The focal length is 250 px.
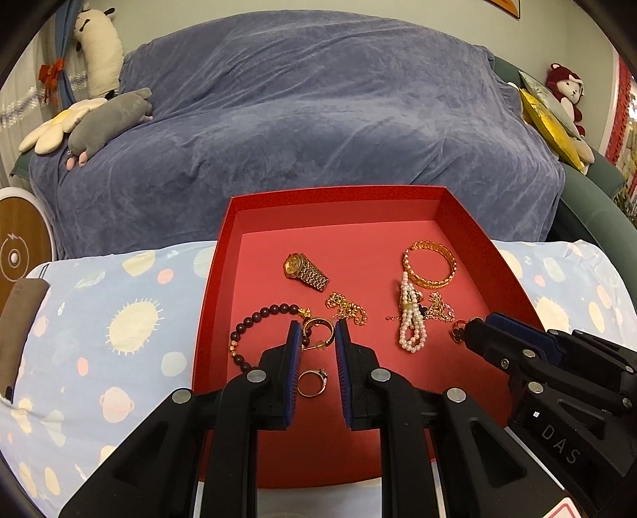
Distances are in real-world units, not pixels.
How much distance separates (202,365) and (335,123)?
0.632 meters

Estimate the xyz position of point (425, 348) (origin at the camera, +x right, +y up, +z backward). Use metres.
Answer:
(0.083, -0.064, -0.176)

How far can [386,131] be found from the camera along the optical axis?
22.53 inches

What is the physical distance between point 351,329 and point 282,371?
4.47 inches

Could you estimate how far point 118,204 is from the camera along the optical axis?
0.576 m

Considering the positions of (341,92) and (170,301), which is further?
(341,92)

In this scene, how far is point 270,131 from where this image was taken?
0.555 m

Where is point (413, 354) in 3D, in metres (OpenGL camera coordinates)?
(0.072, -0.067, -0.173)

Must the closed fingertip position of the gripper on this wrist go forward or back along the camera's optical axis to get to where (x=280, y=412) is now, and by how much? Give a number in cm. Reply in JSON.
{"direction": "back", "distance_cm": 6.3}

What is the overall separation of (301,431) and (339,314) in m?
0.098

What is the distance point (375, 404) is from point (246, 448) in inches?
1.66

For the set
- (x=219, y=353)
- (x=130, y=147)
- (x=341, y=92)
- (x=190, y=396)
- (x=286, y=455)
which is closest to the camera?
(x=190, y=396)

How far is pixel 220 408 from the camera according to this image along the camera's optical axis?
0.199ft

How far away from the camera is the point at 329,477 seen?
0.113 m

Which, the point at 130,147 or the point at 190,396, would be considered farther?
the point at 130,147

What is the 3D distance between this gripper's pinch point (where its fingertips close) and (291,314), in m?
0.072

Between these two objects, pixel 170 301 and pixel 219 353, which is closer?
pixel 219 353

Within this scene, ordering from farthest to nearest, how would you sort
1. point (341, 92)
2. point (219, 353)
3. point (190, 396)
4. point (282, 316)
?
point (341, 92)
point (282, 316)
point (219, 353)
point (190, 396)

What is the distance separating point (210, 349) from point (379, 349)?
122 mm

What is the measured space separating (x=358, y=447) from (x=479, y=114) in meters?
1.170

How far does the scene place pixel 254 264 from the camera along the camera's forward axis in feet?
0.774

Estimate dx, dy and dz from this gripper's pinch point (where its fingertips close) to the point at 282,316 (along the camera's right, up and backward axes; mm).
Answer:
(-30, -5, -67)

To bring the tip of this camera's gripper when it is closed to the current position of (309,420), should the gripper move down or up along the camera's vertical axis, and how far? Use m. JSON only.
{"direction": "down", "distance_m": 0.067}

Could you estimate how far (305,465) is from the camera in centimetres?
12.0

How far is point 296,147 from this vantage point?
0.568m

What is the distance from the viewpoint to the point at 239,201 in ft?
0.774

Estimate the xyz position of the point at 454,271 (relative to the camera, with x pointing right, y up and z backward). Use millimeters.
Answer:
(132, -3, -216)
